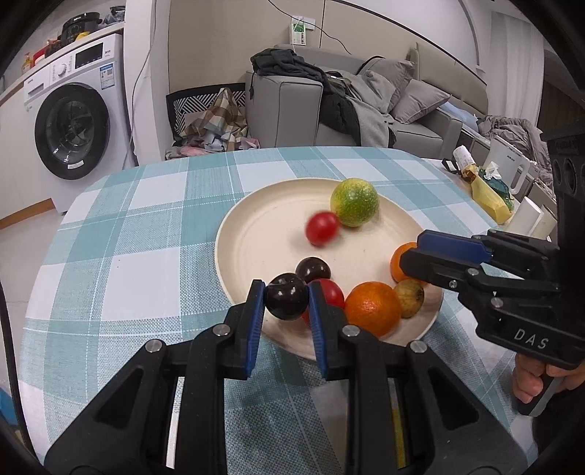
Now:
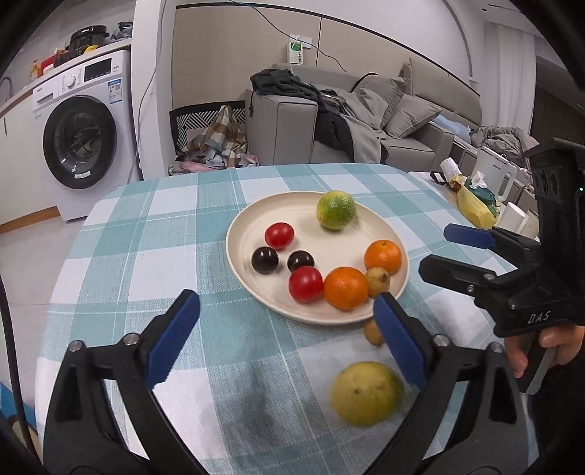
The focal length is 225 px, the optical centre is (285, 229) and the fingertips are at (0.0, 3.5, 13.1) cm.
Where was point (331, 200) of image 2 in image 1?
[350, 191]
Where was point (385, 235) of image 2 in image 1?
[411, 234]
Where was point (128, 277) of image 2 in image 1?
[101, 289]
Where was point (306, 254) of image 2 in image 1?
[320, 263]
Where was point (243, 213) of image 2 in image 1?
[239, 205]
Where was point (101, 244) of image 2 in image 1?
[76, 246]
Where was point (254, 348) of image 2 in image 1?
[253, 391]
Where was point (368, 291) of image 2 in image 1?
[401, 313]
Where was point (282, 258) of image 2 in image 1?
[288, 266]
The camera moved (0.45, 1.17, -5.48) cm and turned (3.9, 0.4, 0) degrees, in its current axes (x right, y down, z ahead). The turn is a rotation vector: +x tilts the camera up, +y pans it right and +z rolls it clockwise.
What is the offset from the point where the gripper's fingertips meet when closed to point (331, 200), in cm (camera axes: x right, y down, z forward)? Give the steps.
In image 1: (350, 191)
Lens distortion: small
Without the rotation = (350, 191) rotated by (-3.9, -0.4, 0) degrees = (348, 207)
Shift in x = 348 - 331 = 17 px
Pixels from centre = 348 - 285 = 63 px
Depth = (focal length * move right - pixels from centre * move ahead) / shift = (225 * 0.45 - 63 * (-5.48)) / 17 = (101.25 - (-345.24)) / 17 = 446.49 / 17 = 26.3 cm
Right of the camera ≈ 5.6 cm
Down from the camera ≈ -3.4 cm
From the fingertips = (right, down, depth) - fingertips = (5.6, -3.4, 26.3) - (0.0, 3.5, 13.1) = (5.6, -6.9, 13.2) cm
Would the fingertips close on that exact spot? no
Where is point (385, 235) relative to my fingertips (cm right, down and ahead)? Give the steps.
In image 1: (411, 234)
Lens distortion: too large to triangulate
Estimated depth ≈ 25.9 cm
Right of the camera ≈ 12.5 cm
Down from the camera ≈ 0.8 cm
From the fingertips = (right, down, depth) - fingertips = (12.5, 0.8, 25.9) - (0.0, 3.5, 13.1) = (12.5, -2.7, 12.8) cm
Would the fingertips close on that exact spot? no
